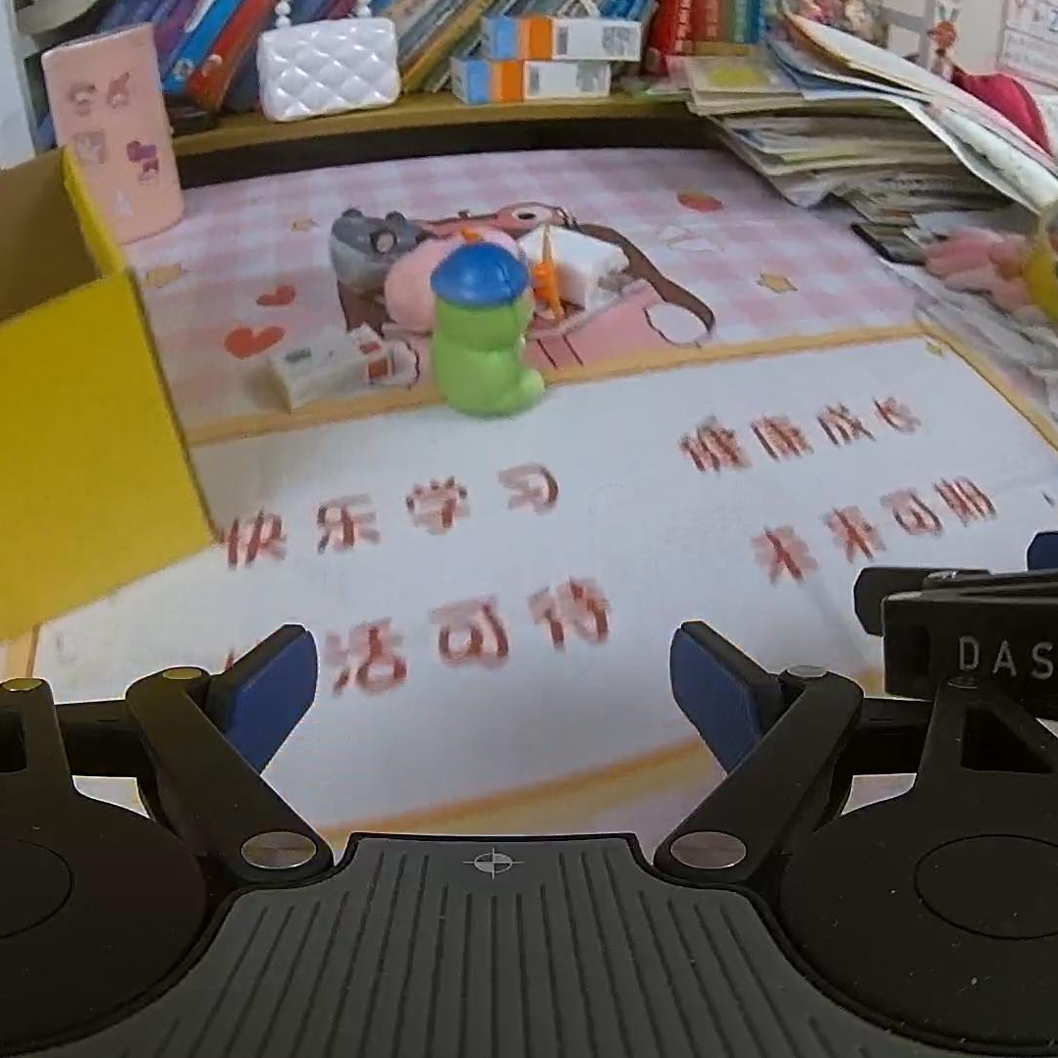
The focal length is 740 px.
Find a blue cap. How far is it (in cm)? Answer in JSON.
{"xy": [480, 273], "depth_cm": 28.9}
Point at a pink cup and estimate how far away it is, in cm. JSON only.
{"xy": [109, 130], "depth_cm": 43.0}
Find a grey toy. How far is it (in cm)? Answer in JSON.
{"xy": [370, 242], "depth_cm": 37.0}
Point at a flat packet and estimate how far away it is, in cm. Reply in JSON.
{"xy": [331, 365], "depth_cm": 33.3}
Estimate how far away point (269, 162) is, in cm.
62.4
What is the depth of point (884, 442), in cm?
31.8
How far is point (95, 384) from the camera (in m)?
0.201
